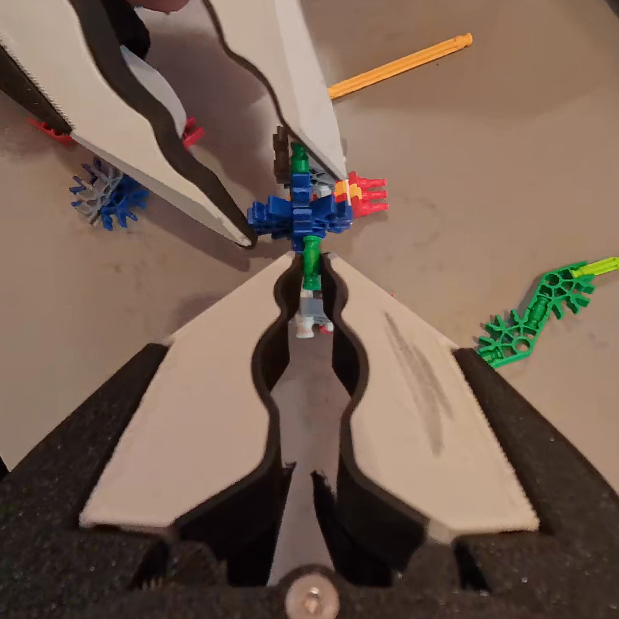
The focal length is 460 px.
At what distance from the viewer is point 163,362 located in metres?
0.09

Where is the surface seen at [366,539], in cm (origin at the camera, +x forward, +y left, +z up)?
(7.6, -1.0, -3.8)

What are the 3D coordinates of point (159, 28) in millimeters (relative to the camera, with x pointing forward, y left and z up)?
(252, 81, 154)

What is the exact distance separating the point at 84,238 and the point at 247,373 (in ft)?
0.62

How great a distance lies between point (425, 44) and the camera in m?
0.25

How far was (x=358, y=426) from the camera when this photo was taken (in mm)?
78

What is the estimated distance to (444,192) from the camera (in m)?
0.24

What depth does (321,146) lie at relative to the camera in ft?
0.46

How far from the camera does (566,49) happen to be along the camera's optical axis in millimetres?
244

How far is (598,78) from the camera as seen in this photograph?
24.2 centimetres

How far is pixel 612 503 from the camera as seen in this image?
0.07 meters

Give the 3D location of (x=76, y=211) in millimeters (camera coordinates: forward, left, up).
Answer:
(241, 120, 51)

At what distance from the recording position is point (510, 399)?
83 millimetres
